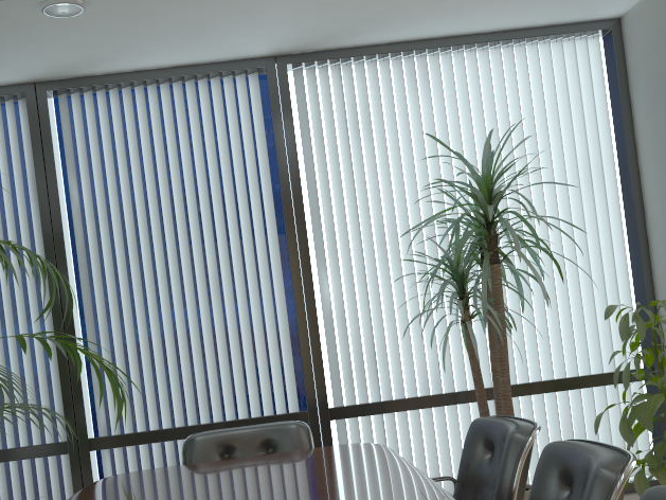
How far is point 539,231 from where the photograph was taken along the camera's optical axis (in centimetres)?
614

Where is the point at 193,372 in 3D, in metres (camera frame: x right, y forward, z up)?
(-0.90, 5.98, -0.79)

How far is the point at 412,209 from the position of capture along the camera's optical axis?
610cm

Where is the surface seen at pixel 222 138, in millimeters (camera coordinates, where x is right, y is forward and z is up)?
(-709, 6062, 714)

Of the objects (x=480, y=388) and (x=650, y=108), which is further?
(x=650, y=108)

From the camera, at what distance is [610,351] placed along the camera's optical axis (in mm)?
6073

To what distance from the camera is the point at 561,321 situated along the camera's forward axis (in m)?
6.11

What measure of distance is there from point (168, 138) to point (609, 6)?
2.87 metres

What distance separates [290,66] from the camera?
6.07 metres

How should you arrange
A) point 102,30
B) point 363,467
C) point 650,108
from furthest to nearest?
point 650,108 → point 102,30 → point 363,467

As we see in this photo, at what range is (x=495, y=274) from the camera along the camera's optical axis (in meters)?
5.16

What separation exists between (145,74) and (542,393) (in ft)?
10.6

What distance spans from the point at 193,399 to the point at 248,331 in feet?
1.84

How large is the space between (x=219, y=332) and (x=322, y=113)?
5.14 ft

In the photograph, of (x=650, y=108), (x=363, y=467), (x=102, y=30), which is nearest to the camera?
(x=363, y=467)

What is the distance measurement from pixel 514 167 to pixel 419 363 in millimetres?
1413

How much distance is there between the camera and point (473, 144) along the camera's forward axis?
6.13m

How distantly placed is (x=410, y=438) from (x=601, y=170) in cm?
215

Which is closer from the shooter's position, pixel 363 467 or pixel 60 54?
pixel 363 467

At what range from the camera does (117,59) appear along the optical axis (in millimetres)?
5682

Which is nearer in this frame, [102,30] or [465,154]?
[102,30]

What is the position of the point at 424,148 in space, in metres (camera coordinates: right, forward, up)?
(0.59, 6.11, 0.65)

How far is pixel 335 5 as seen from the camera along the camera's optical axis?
17.1ft
